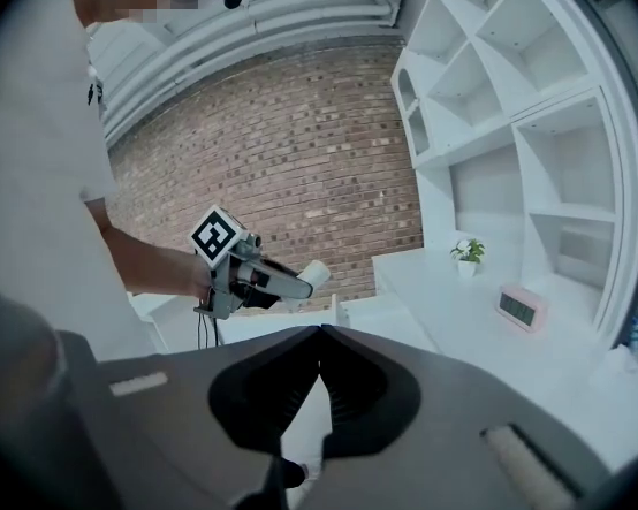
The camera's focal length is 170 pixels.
1. How far does the surface at (336, 310) sit from the surface at (289, 197) (metres)?
0.831
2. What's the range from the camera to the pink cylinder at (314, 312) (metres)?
Not in frame.
3. How far would I have to move to get from the surface at (251, 195) to the surface at (318, 295) in a straight line (metres)?
0.886
4. Point to a cylinder, then give the depth in metres.
(313, 274), 0.264 meters
